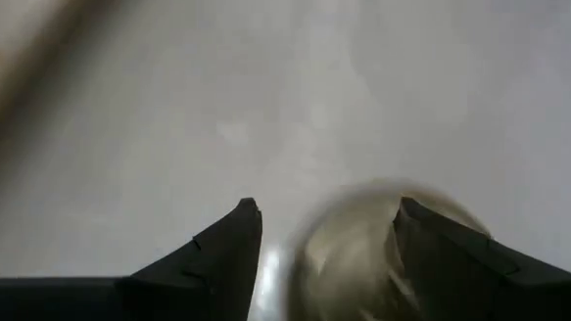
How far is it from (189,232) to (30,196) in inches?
4.78

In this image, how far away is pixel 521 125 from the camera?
18.5cm

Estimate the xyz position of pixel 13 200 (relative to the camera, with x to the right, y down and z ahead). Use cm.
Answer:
(-18.6, 2.7, 22.1)

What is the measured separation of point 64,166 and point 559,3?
37.0 centimetres

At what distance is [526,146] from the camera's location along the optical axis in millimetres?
179

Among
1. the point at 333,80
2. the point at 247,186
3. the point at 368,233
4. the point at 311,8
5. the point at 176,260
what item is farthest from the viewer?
the point at 311,8

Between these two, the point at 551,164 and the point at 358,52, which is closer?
the point at 551,164

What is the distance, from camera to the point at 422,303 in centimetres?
8.5

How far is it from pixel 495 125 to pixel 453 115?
0.96 inches

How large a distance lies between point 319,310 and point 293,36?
0.19 m

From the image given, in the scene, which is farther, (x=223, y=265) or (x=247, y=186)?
(x=247, y=186)

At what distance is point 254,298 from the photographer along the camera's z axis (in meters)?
0.17

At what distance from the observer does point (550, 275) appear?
5.5cm

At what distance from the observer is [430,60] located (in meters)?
0.21

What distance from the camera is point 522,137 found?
182 mm

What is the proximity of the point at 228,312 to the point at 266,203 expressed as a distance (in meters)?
0.12

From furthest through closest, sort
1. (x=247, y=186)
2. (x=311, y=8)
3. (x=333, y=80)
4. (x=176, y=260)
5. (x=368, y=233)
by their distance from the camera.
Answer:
(x=311, y=8)
(x=333, y=80)
(x=247, y=186)
(x=368, y=233)
(x=176, y=260)

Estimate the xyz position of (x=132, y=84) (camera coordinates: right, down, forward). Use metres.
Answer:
(-0.119, -0.059, 0.250)

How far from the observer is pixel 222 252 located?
69 millimetres

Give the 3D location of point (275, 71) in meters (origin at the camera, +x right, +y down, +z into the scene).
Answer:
(-0.007, -0.065, 0.233)

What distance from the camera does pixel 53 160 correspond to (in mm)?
231

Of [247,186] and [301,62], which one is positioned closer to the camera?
[247,186]

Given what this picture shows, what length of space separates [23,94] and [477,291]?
1.091 ft
